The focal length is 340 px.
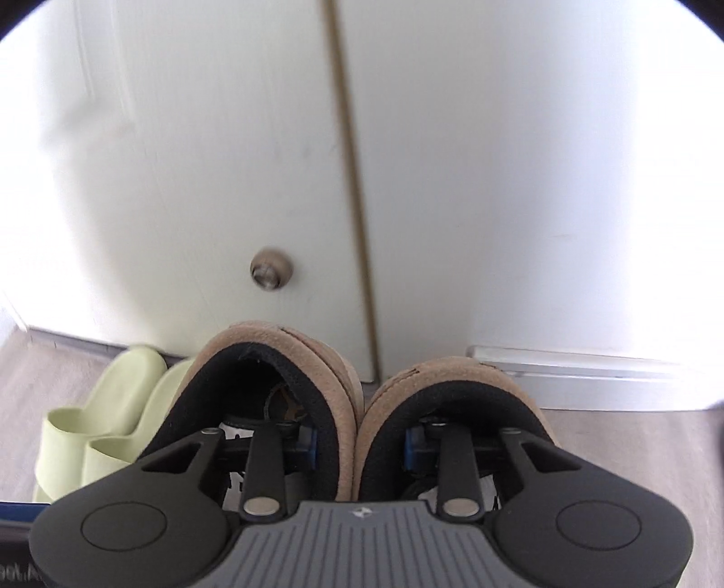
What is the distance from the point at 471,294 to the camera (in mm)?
254

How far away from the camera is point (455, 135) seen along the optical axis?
6.80 inches

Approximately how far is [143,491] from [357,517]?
46 millimetres

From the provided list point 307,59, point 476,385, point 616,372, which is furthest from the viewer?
point 616,372

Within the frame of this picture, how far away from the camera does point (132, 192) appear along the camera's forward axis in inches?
8.28

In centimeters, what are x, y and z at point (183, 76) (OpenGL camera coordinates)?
(-11.4, 15.8, -14.7)

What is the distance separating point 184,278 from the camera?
270 mm

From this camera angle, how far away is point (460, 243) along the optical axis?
22.5 cm

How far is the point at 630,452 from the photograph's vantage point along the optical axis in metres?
0.26

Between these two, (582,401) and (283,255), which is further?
(582,401)

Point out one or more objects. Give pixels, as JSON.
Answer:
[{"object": "tan sneakers", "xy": [357, 398]}]

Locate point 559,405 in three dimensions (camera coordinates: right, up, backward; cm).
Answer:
(20.6, -8.3, -30.5)

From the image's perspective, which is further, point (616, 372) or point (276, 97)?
point (616, 372)

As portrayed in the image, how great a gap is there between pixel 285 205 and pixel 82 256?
0.821 feet

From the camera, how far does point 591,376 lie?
274 millimetres

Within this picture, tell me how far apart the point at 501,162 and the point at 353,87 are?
0.10m

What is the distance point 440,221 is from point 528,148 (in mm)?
78

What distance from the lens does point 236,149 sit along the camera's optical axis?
0.610ft
